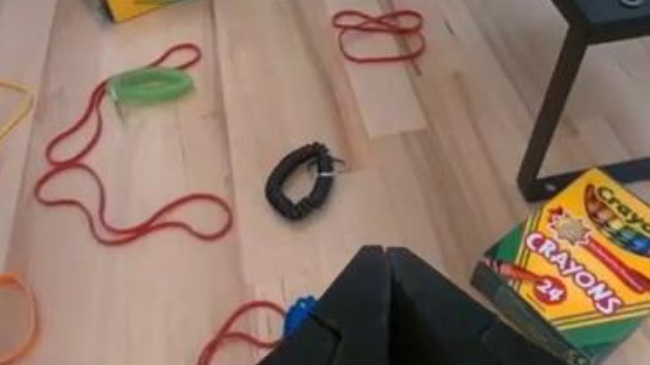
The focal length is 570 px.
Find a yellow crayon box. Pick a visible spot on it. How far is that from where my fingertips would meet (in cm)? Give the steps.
Where the fingertips would meet: pixel (393, 269), depth: about 10.9 cm
Yellow crayon box: pixel (584, 266), depth: about 28.4 cm
Ahead = object depth - fingertip depth = 28.4 - 10.9 = 17.5 cm
Right of the fingertips: about 11.4 cm
Down from the fingertips: about 2.9 cm
Straight-line distance = sqrt(ahead^2 + right^2 + down^2) = sqrt(17.5^2 + 11.4^2 + 2.9^2) = 21.1 cm
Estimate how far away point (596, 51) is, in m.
0.426
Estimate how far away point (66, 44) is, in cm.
45.6
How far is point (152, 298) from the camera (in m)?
0.312
